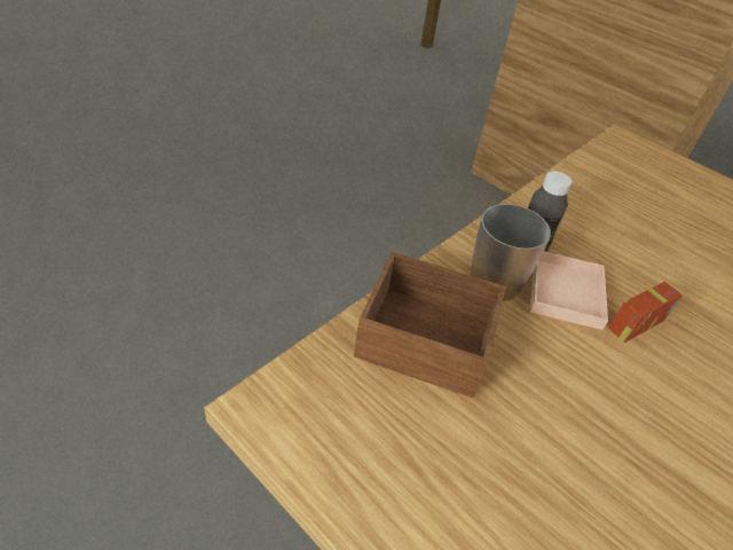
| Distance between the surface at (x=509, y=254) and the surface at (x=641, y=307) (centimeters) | 15.6 centimeters |
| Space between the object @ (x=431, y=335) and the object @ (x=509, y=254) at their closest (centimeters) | 2.8 centimeters |
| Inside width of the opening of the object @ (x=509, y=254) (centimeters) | 7.2 centimeters |
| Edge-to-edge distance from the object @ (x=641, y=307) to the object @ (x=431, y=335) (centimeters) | 13.5 centimeters |
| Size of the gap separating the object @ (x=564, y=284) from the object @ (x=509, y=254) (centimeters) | 1.1 centimeters |
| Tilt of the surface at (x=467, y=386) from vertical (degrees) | 0 degrees |
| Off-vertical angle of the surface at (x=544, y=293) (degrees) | 90 degrees |
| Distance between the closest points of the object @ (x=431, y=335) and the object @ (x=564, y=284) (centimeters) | 5.2 centimeters |
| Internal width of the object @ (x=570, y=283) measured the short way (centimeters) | 7.8 centimeters |
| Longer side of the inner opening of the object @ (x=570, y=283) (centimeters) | 8.9 centimeters |
